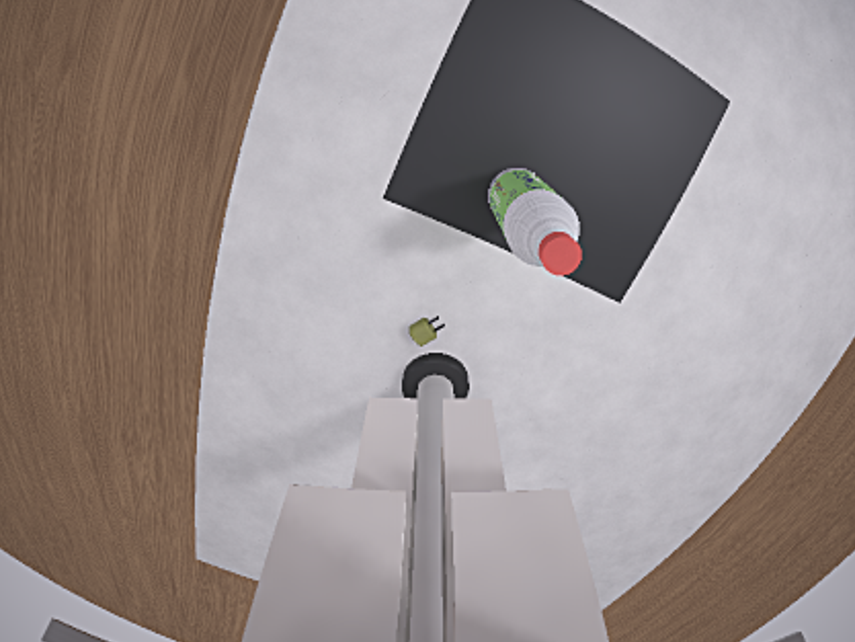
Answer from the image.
- the plug near (423, 331) from gripper fingertips: 0.440 m.
- the bottle near (536, 220) z-depth: 0.342 m.
- planar gripper move to the spot at (347, 44): Left 0.091 m, up 0.146 m.
- lateral move to align with the bottle near (536, 220): Right 0.080 m.
- the spot at (429, 189) lateral position vs fingertips: Left 0.005 m.
